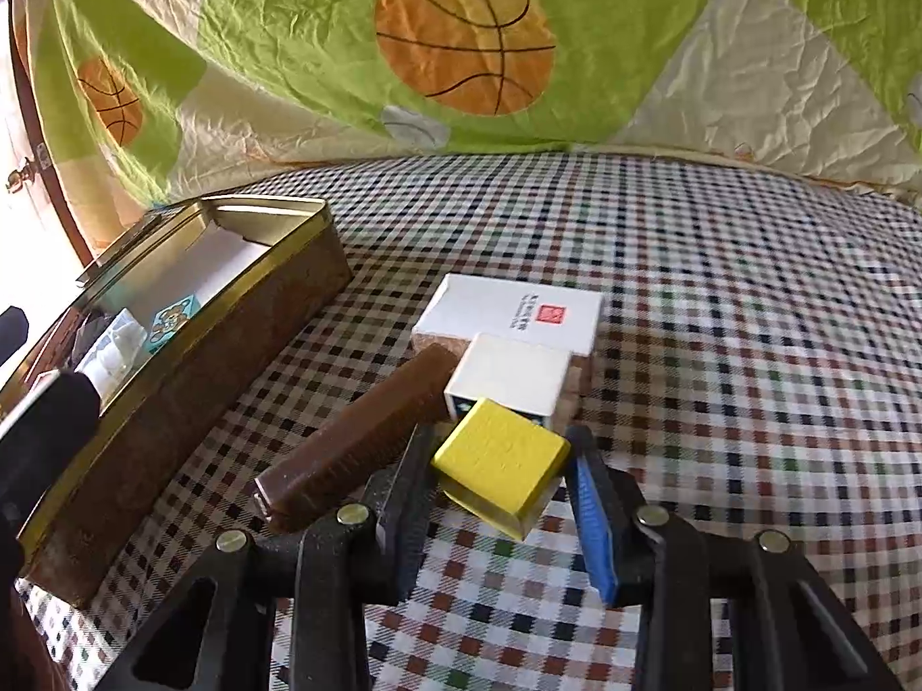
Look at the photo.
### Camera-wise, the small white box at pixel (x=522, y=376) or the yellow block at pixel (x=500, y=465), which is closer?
The yellow block

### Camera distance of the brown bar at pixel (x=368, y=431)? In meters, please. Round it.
Approximately 0.14 meters

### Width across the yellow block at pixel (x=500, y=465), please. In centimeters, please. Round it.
Approximately 3 centimeters

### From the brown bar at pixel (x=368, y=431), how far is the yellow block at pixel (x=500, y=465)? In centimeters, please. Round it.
Approximately 6 centimeters

